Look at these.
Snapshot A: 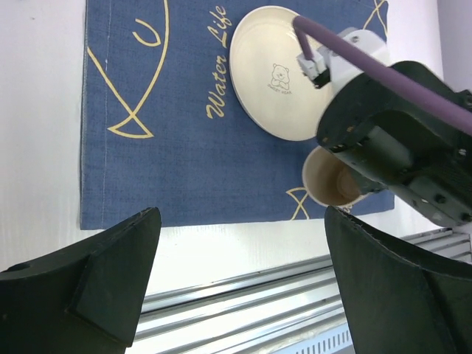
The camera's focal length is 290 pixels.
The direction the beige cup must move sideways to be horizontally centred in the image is left.
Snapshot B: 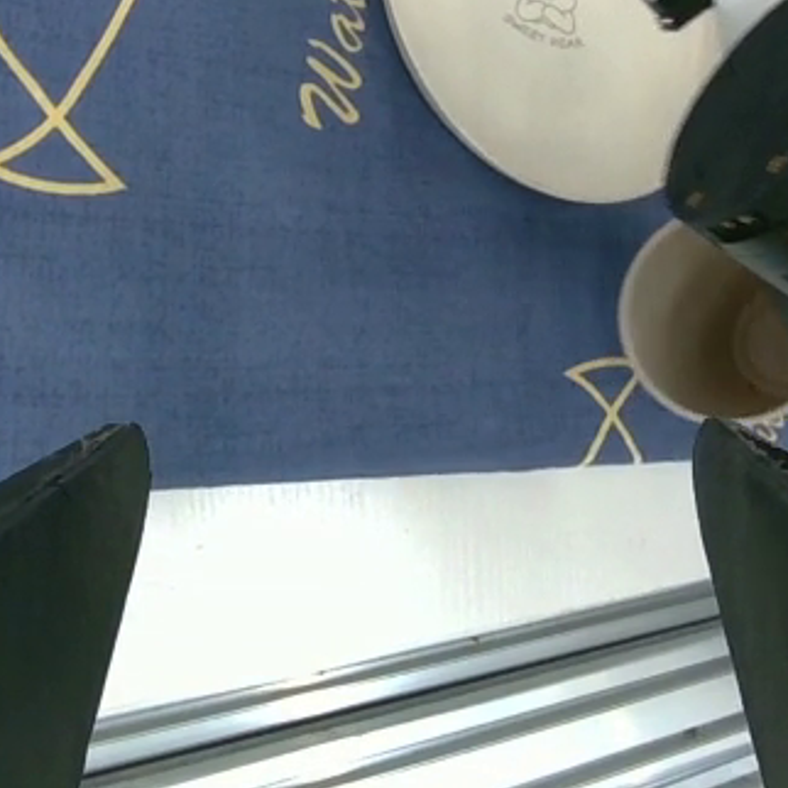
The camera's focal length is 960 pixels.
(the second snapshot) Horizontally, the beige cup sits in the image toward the right.
